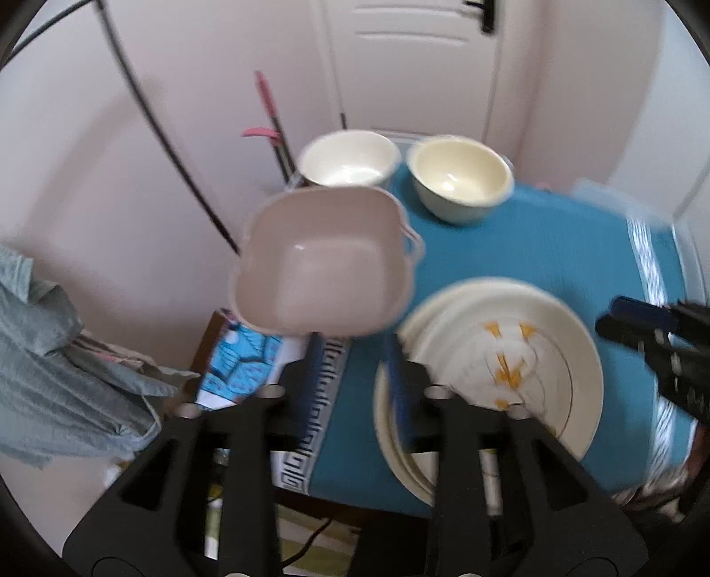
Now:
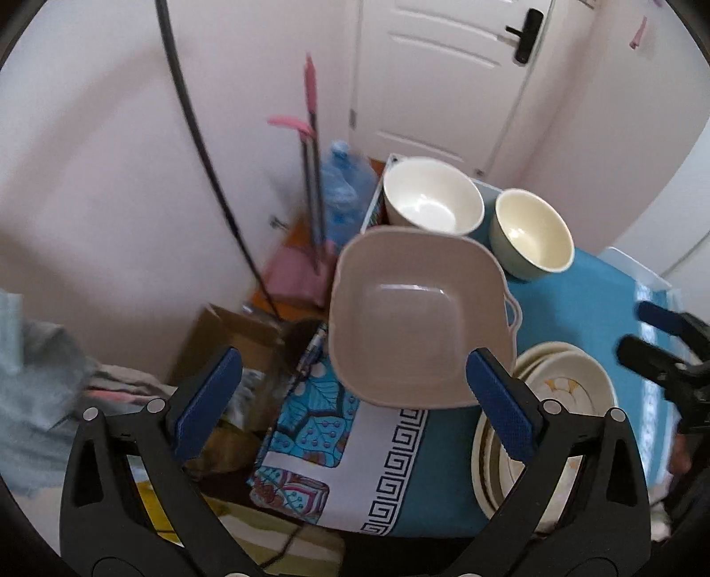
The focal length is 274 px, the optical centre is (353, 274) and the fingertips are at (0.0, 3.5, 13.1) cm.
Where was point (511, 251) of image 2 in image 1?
[429, 193]
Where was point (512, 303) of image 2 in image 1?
[412, 236]
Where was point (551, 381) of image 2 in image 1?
[494, 325]
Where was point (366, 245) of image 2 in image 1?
[272, 208]
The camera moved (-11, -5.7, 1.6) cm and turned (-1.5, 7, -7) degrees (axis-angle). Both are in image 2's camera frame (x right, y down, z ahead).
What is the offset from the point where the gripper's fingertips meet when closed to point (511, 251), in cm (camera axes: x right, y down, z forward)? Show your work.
In image 1: (429, 193)
Lens distortion: too large to triangulate
Depth by eye ≈ 24.8 cm
Right of the camera ≈ 16.3 cm
Down from the camera ≈ -2.3 cm
Offset = (right, down, depth) - fingertips = (16.3, -2.3, 24.8) - (0.0, 3.5, 13.1) = (16.3, -5.8, 11.7) cm
Between the fingers? no
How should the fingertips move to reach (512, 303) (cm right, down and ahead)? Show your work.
In image 1: (412, 236)
Lens distortion: too large to triangulate
Depth by eye ≈ 20.3 cm
Right of the camera ≈ 13.5 cm
Down from the camera ≈ 2.5 cm
Offset = (right, down, depth) - fingertips = (13.5, 2.5, 20.3) - (0.0, 3.5, 13.1) = (13.5, -1.0, 7.2) cm
Between the fingers? no
